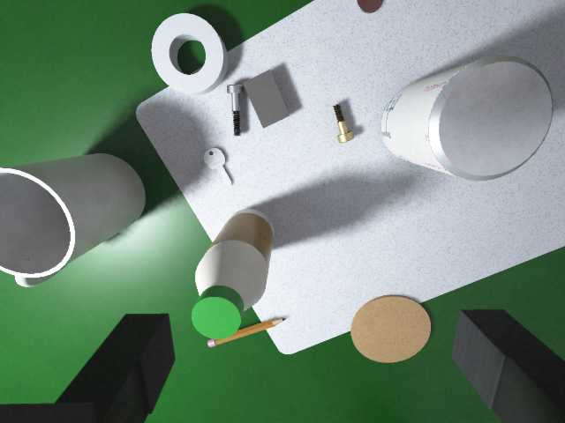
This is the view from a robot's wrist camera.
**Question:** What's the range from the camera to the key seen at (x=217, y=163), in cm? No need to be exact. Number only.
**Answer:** 30

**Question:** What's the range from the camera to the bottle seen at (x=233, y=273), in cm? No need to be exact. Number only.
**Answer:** 20

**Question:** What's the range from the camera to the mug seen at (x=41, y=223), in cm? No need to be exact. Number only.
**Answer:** 27

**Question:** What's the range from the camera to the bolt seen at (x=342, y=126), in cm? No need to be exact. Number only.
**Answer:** 28

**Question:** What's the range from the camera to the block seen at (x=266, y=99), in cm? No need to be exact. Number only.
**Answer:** 27

